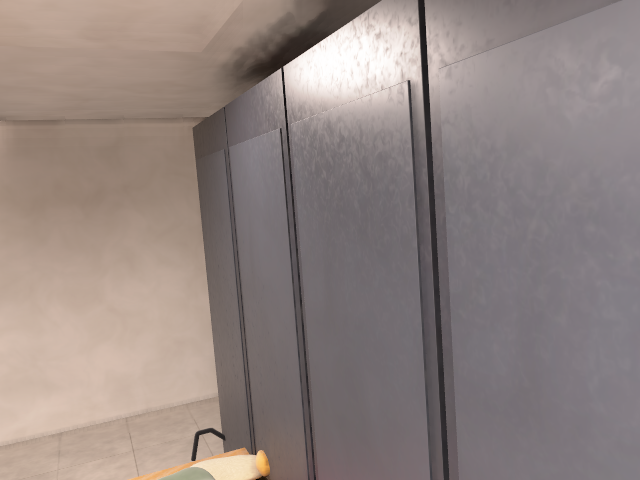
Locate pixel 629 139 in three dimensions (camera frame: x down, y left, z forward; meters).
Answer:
(-0.154, -0.473, 0.815)

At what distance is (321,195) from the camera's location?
6.154 feet

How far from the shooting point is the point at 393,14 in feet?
4.480

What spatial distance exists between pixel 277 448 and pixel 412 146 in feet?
6.350

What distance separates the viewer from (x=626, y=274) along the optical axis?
84.4 cm

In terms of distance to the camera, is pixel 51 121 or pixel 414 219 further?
pixel 51 121

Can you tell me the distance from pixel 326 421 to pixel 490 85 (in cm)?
145.5

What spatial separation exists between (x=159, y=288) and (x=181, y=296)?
0.242m

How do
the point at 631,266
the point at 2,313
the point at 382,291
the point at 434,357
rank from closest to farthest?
the point at 631,266 → the point at 434,357 → the point at 382,291 → the point at 2,313

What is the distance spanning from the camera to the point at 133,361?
17.822 ft

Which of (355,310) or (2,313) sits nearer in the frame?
(355,310)

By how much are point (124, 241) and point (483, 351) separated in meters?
4.754

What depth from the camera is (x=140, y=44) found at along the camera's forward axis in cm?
264.6

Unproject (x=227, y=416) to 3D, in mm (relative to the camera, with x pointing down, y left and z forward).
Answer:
(1240, 650, 3743)

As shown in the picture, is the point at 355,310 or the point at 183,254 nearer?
the point at 355,310

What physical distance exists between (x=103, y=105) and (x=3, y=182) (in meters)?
1.304

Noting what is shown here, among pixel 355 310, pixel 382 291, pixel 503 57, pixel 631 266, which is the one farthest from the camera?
pixel 355 310

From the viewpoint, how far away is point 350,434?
1.873 meters

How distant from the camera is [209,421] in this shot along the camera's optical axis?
5197mm

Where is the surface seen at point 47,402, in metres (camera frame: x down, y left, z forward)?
(1.564, 2.623, 5.131)

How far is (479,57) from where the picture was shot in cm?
108.9

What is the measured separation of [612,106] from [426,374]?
2.700 ft

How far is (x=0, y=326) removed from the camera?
194.05 inches
